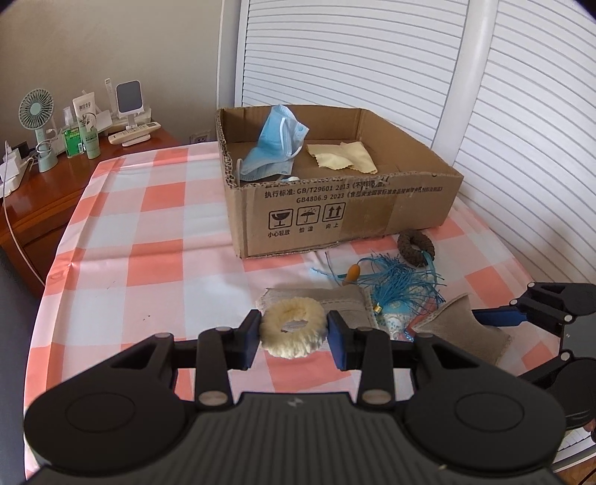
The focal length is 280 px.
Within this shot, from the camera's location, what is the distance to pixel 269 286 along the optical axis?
23.6 centimetres

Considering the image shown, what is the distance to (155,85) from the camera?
0.719 m

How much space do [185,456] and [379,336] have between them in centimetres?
7.7

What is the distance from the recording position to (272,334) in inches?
5.12

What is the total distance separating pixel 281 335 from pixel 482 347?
178mm

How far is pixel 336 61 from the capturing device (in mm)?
552

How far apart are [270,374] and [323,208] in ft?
0.461

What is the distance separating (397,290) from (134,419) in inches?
8.21

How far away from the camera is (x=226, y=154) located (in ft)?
0.796

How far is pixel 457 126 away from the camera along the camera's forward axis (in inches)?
15.19

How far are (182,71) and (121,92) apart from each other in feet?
1.118

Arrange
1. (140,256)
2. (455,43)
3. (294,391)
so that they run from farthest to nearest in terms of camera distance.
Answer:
(455,43) → (140,256) → (294,391)

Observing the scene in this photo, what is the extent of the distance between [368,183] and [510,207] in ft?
1.101

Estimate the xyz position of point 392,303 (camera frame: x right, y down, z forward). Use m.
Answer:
(0.078, 0.043, 0.210)

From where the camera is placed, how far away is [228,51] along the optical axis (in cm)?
77.9

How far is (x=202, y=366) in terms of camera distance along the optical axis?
0.243ft

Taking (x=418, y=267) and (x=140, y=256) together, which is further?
(x=418, y=267)

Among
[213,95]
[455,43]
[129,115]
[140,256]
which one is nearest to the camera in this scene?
[140,256]

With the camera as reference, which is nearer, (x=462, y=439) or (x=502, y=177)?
(x=462, y=439)

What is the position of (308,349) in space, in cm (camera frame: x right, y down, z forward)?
(0.7, 4.7, 12.7)

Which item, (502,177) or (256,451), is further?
(502,177)

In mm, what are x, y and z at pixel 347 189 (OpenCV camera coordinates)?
(45, -51, 229)

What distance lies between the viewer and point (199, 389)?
6.3 cm
